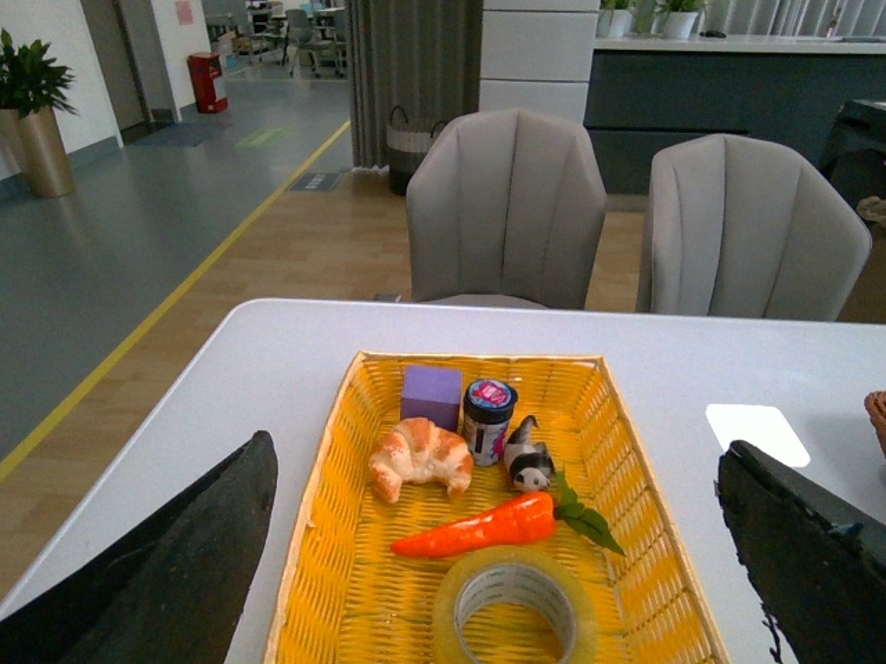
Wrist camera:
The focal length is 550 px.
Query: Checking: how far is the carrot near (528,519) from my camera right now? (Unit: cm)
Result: 45 centimeters
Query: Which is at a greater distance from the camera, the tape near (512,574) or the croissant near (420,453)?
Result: the croissant
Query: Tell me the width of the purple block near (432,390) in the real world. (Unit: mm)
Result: 57 millimeters
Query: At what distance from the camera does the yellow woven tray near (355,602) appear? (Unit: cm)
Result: 42 centimeters
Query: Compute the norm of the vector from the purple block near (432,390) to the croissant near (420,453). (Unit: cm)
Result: 7 centimeters
